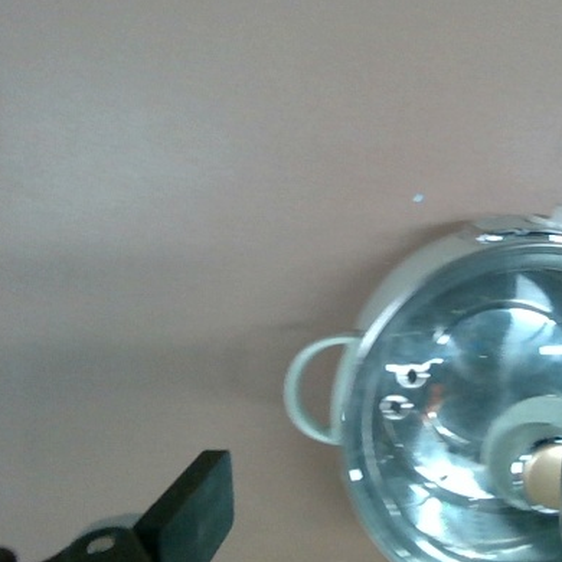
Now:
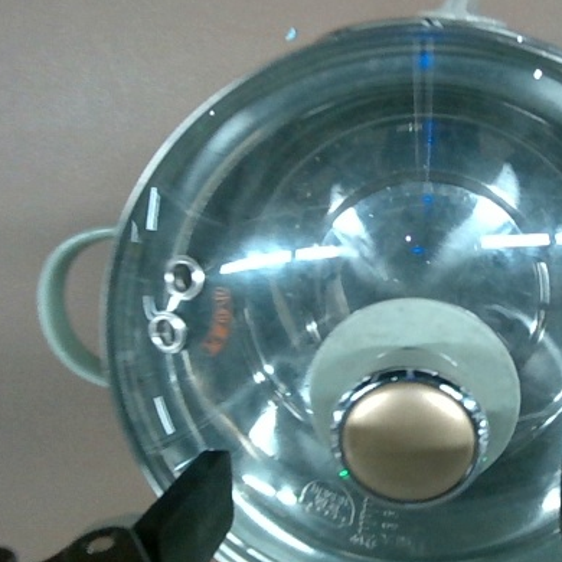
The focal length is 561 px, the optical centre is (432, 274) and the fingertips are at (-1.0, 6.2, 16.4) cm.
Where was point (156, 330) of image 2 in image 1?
[388, 406]
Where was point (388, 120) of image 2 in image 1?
[496, 275]
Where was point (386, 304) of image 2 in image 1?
[535, 399]
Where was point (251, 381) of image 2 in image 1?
[430, 436]
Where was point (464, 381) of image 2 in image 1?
out of view
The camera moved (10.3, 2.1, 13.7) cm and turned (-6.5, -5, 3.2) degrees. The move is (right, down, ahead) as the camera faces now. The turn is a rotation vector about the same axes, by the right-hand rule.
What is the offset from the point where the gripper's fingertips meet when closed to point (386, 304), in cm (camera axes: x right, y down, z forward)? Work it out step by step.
In image 1: (535, 399)
Lens distortion: small
Without the rotation = (535, 399) rotated by (6.5, 5, -3.2) degrees = (589, 328)
Shift in x = 589 - 386 = 203 px
Pixels from centre = 589 - 432 = 157 px
Depth = (focal length * move right - pixels from centre * move ahead) / shift = (561 * 10.3 - 157 * 13.7) / 203 = (5778.3 - 2150.9) / 203 = 3627.4 / 203 = 17.9 cm
Right of the camera = (x - centre x) * depth / focal length = (386 - 432) * 17.9 / 561 = -1.5 cm
Down from the camera = (y - centre y) * depth / focal length = (304 - 274) * 17.9 / 561 = 1.0 cm
Offset = (right, down, depth) - fingertips = (-1.5, 1.0, 17.9) - (-1.0, 6.2, 16.4) = (-0.5, -5.2, 1.5) cm
Is that point where the fingertips would close? no
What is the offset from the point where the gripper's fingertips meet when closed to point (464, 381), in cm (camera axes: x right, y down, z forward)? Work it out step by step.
In image 1: out of view, so can't triangulate
Estimated depth ~ 16.2 cm
Right of the camera = (x - centre x) * depth / focal length = (464 - 432) * 16.2 / 561 = 0.9 cm
Down from the camera = (y - centre y) * depth / focal length = (381 - 274) * 16.2 / 561 = 3.1 cm
Offset = (right, down, depth) - fingertips = (0.9, 3.1, 16.2) - (-1.0, 6.2, 16.4) = (1.9, -3.1, -0.2) cm
Is that point where the fingertips would close? no
